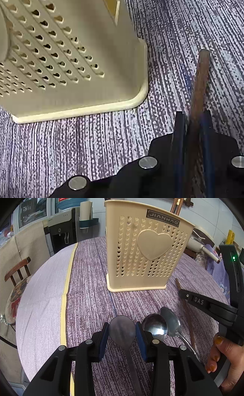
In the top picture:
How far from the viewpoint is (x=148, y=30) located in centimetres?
18.6

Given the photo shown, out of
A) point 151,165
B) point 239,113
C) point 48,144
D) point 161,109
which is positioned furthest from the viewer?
point 48,144

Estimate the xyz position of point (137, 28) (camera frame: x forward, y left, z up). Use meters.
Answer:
(0.193, -0.012, 0.061)

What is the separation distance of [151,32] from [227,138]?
12.0 centimetres

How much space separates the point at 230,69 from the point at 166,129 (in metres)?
0.058

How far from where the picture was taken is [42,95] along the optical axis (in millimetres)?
153

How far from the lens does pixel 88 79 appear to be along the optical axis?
134 mm

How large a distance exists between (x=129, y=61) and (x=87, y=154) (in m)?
0.068

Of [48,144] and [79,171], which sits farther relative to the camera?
[48,144]

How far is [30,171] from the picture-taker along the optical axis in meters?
0.164

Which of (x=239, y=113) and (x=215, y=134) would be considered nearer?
(x=215, y=134)

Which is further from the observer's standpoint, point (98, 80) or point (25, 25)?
point (98, 80)

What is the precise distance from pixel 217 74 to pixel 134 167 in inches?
3.56

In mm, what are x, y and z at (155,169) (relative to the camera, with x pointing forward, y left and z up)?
(84, -11, -27)

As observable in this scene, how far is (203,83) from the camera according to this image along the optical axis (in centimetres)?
13.6

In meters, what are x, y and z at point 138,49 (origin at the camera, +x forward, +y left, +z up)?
(0.165, -0.012, 0.036)

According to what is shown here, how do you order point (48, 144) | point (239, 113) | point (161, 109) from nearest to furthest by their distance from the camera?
point (239, 113) < point (161, 109) < point (48, 144)

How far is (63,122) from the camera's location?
174 millimetres

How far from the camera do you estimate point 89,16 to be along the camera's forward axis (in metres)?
0.097

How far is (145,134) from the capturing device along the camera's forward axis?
0.141 meters

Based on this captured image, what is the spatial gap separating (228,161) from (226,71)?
3.03 inches

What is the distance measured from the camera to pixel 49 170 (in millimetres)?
159

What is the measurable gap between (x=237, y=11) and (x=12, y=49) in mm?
164
